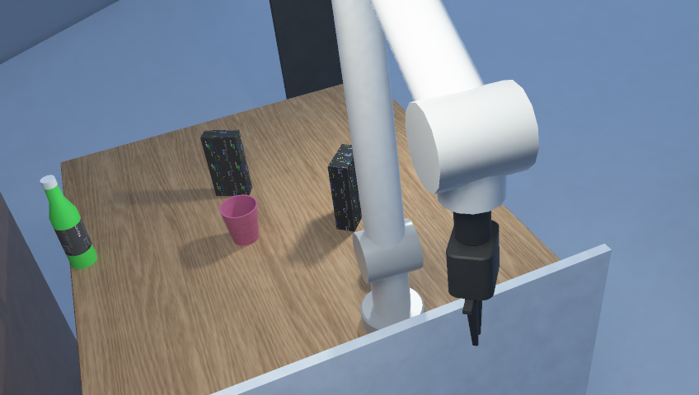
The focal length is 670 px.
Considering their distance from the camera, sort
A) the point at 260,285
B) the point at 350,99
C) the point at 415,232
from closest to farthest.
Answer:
the point at 350,99 < the point at 415,232 < the point at 260,285

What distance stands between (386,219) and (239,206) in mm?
524

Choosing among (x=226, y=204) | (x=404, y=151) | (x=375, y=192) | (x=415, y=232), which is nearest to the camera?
(x=375, y=192)

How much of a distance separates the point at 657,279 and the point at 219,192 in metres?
1.633

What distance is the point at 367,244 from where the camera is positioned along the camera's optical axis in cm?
115.4

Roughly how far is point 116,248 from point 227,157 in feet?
1.100

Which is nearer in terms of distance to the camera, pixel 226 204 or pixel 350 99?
pixel 350 99

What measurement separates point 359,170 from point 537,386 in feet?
2.120

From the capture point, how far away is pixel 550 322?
4.197ft

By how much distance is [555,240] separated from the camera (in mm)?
2621

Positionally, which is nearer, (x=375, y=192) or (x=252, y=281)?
(x=375, y=192)

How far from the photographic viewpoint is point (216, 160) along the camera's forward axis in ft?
5.341

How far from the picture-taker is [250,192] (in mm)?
1690

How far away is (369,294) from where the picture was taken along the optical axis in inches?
51.74

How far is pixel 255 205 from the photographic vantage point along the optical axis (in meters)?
1.492

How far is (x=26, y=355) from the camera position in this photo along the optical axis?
163.9cm

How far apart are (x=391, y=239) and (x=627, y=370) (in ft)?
4.388

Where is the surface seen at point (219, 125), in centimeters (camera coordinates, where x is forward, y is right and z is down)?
(198.9, -38.7, -21.5)

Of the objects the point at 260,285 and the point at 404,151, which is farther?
the point at 404,151

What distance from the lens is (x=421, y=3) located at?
70.9 centimetres

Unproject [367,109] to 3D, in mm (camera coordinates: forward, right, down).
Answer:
(1019, 27, -134)

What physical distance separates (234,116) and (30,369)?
0.888m

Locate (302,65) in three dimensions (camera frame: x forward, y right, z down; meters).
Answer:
(2.775, -0.197, -0.550)
